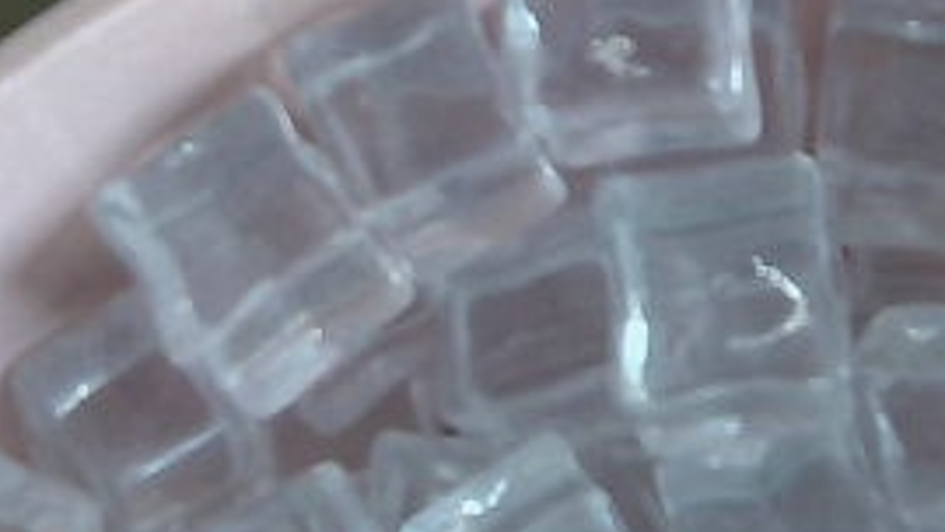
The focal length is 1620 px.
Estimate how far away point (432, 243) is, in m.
0.162
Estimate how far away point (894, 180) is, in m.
0.161
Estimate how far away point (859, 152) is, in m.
0.161
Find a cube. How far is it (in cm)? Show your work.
Location: (271, 288)
Endpoints: (166, 147), (331, 369)
Apparent span = sqrt((331 - 166)^2 + (369 - 147)^2) = 277 px
Physical span ≈ 2.9 cm
Depth = focal length * physical span / apparent span = 1620 * 2.9 / 277 = 17.0 cm
